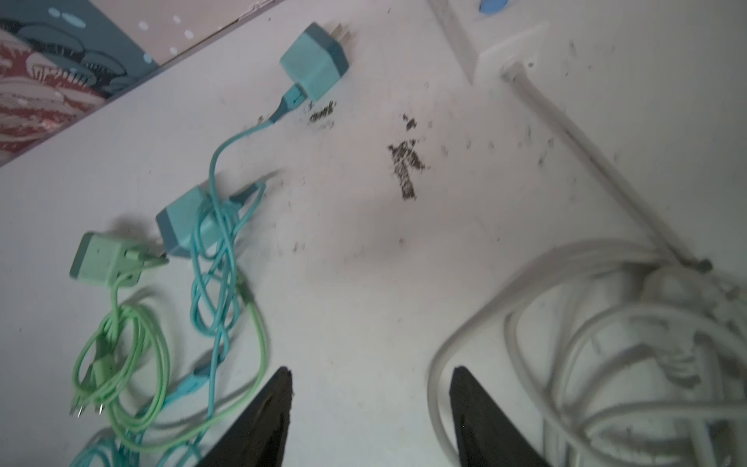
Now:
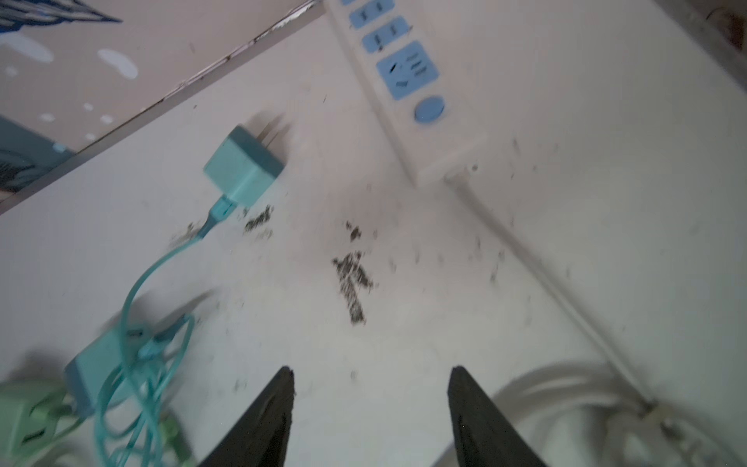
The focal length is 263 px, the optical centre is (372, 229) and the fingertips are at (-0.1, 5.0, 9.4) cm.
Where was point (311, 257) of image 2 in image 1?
[368, 143]
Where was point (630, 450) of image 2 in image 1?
[668, 289]
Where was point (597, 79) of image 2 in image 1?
out of view
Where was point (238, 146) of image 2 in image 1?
[313, 39]
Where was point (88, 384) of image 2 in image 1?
[175, 228]
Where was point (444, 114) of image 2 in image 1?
[507, 6]
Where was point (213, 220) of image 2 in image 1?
[284, 106]
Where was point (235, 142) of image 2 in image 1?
[310, 36]
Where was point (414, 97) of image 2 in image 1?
out of view
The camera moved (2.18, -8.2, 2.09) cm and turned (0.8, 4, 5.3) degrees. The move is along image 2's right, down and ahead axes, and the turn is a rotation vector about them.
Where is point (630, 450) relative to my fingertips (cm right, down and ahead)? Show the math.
Same point in image 1: (668, 289)
Lens distortion: small
Corrected for the turn = (668, 289) rotated by (-0.8, -4, -5.3) degrees = (634, 264)
Parallax in y = 264 − 450 = -186 px
Pixels from centre = 264 − 229 = 35 px
Depth = (focal length × move down − pixels from centre × move ahead) ÷ parallax = (263 × (-8.2) − 35 × 2.09) ÷ (-186) = (-2156.6 − 73.15) ÷ (-186) = -2229.75 ÷ (-186) = 12.0 cm
Right of the camera ≈ 11.8 cm
Down from the camera ≈ 9.5 cm
From the fingertips = (right, down, depth) − fingertips = (11.8, 9.5, 12.0) − (-0.1, 5.0, 9.4) = (11.9, 4.5, 2.6) cm
Between the fingers? no
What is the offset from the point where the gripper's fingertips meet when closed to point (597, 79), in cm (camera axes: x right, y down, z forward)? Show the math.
Same point in image 1: out of view, so can't triangulate
Depth ≈ 18.6 cm
Right of the camera ≈ 16.0 cm
Down from the camera ≈ -10.0 cm
From the fingertips = (right, down, depth) − fingertips = (16.0, -10.0, 18.6) − (-0.1, 5.0, 9.4) = (16.1, -15.0, 9.2) cm
Between the fingers? no
